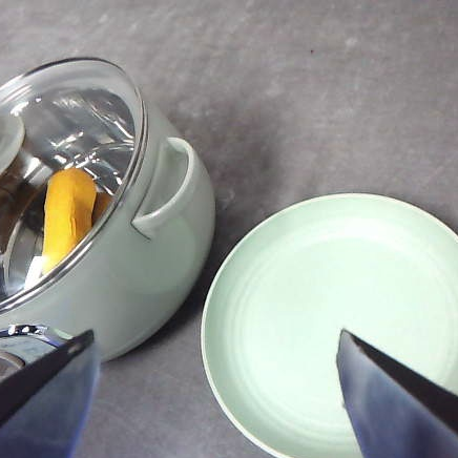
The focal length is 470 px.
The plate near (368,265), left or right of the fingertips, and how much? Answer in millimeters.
113 to the right

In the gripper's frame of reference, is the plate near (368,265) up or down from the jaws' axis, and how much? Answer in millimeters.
67 down

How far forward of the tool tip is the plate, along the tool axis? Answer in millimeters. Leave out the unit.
214

